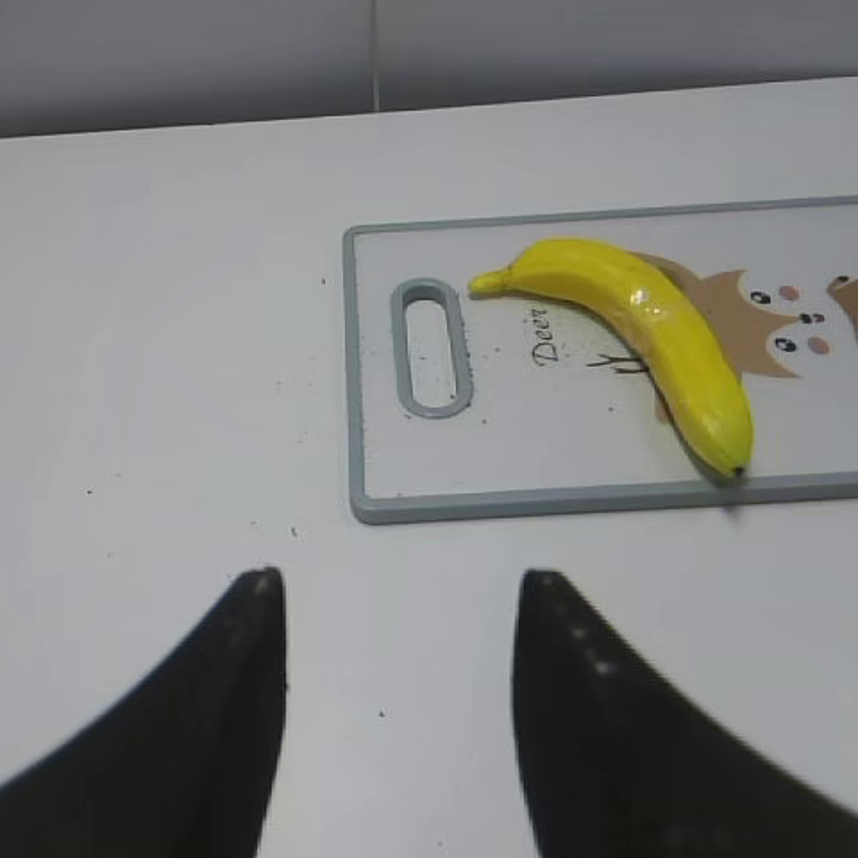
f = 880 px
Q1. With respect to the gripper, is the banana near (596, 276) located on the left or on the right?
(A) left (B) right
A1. B

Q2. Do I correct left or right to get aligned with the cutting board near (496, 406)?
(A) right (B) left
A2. A

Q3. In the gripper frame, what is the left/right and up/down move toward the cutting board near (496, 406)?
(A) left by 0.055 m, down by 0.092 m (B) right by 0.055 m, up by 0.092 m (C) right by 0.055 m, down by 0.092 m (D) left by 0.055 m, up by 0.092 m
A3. C

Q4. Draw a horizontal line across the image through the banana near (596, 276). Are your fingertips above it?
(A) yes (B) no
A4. B

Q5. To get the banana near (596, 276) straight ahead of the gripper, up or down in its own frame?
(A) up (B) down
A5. B

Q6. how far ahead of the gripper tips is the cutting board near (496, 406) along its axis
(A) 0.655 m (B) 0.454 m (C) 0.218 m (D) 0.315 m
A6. D

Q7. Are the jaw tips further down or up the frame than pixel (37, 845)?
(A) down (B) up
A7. B

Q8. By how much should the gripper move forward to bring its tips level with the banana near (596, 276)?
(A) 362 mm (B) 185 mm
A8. A

